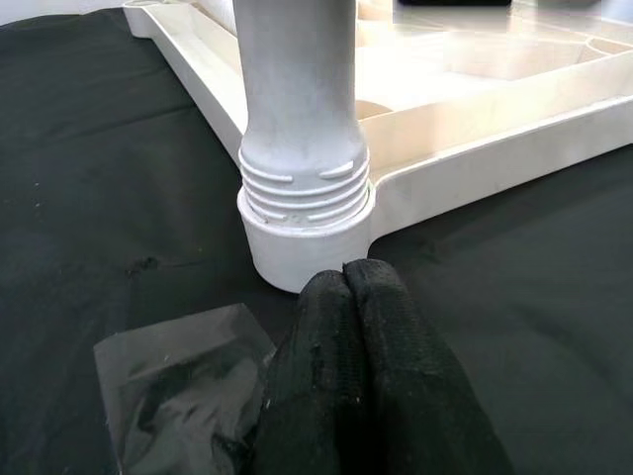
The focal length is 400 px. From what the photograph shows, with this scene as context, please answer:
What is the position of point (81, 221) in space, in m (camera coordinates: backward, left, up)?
(-0.224, 0.133, 0.008)

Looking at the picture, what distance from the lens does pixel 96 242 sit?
20.9 centimetres

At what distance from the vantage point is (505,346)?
154 mm

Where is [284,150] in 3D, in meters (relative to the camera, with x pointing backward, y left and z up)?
(-0.134, 0.012, 0.028)

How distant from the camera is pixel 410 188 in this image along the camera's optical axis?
18.1 cm

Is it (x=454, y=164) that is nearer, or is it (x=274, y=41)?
(x=274, y=41)

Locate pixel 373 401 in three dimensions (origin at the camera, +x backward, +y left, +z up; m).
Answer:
(-0.061, -0.008, -0.025)

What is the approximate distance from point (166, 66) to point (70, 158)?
0.18m

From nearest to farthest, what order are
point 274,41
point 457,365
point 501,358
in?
point 457,365
point 274,41
point 501,358

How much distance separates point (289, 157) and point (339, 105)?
0.92 inches

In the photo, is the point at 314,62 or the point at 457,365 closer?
the point at 457,365

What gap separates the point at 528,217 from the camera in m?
0.21

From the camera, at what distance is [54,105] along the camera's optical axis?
35.2cm

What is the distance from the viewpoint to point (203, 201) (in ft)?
0.76

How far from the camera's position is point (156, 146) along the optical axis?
28.5cm

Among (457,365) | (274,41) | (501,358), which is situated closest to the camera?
(457,365)

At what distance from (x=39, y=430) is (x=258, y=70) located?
0.439ft

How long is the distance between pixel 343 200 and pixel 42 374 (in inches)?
5.04

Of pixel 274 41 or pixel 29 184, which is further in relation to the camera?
pixel 29 184

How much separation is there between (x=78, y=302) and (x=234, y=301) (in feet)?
0.23

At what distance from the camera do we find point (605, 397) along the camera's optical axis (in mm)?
138

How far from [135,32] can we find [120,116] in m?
0.23

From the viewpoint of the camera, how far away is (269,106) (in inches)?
5.00
